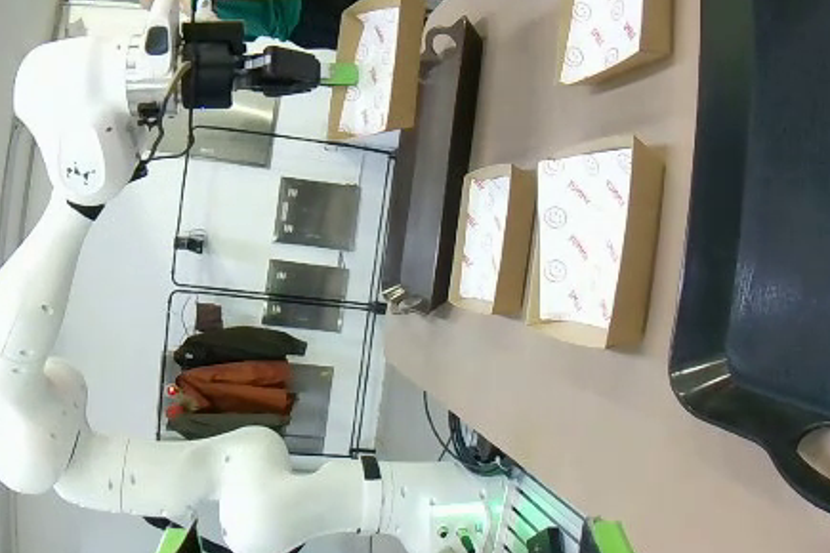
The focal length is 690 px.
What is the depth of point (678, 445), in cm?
39.5
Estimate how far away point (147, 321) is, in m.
4.214
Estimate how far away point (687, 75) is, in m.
0.406
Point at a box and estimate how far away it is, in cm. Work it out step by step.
Position in the image: (508, 252)
Endpoints: (484, 313), (504, 166)
Apparent span = sqrt((504 - 484)**2 + (313 - 166)**2) = 148 px
Physical span ~ 14.8 cm
Distance = focal length * physical span / apparent span = 690 * 14.8 / 148 = 69.0 cm
